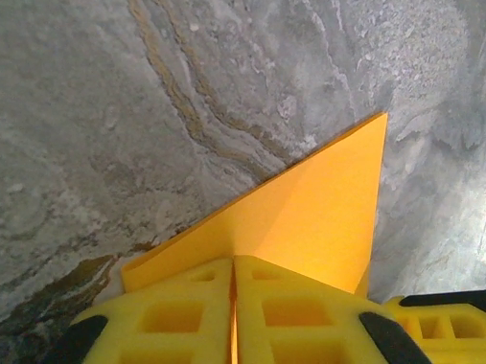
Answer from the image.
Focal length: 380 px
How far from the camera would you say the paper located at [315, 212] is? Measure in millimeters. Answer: 113 millimeters.
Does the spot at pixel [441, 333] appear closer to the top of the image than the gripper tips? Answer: No.
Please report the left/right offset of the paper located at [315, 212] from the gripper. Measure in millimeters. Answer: Right by 26 millimeters.
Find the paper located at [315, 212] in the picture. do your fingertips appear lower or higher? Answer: Lower.
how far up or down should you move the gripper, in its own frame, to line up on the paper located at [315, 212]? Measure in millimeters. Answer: Up by 2 millimeters.
